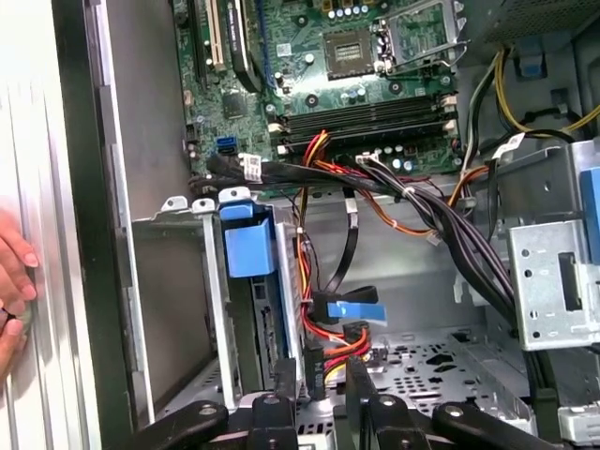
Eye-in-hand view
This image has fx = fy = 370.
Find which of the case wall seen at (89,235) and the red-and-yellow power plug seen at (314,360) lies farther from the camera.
That's the case wall.
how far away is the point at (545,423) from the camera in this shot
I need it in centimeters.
17.2 centimeters or so.
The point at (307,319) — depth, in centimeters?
25.7 centimeters.
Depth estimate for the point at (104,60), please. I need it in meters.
Somewhere near 0.198 meters.
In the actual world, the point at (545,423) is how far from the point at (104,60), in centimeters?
They're about 28.6 centimeters apart.
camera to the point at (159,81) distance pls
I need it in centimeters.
Looks like 30.7 centimeters.
